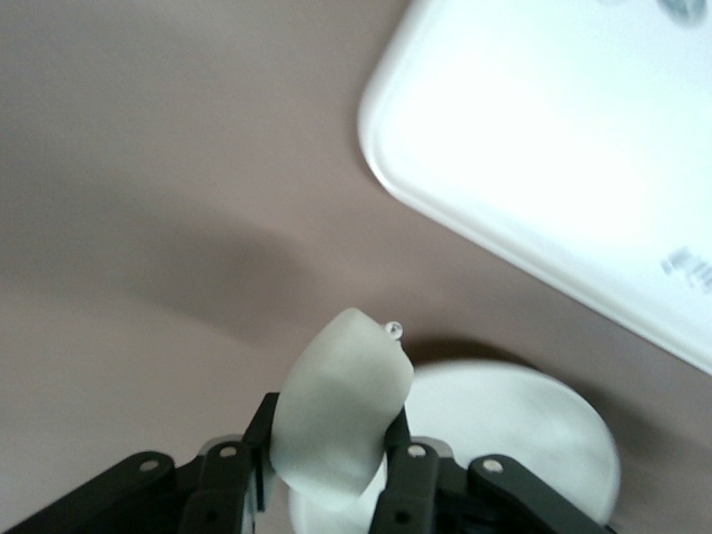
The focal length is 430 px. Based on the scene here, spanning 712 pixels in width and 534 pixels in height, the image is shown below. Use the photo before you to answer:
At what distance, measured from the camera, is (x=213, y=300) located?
0.753 ft

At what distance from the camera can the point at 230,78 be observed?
19.3cm

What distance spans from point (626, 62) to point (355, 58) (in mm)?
122

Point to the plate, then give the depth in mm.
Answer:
(533, 434), 263 mm

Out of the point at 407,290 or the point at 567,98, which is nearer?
the point at 567,98

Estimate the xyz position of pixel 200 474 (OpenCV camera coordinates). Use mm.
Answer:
(-40, 51, 108)

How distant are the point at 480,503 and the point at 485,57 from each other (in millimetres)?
176

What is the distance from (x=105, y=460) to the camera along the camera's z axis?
261 millimetres

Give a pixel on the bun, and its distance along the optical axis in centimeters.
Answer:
(338, 415), 12.8 centimeters

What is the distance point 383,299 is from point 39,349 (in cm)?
19.0

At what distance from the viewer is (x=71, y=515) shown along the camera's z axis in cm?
9.1

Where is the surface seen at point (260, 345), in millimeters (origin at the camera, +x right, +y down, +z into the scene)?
(-55, 41, 240)

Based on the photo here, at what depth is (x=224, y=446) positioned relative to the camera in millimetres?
119

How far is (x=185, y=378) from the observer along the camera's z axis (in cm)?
24.5

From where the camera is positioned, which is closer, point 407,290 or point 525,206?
point 525,206

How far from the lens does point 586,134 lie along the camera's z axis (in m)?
0.20

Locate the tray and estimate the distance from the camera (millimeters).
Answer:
(556,156), 206 millimeters

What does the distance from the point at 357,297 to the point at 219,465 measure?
13.3cm

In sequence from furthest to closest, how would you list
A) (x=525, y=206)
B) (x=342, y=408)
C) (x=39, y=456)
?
(x=39, y=456) → (x=525, y=206) → (x=342, y=408)

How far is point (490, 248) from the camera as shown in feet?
0.73
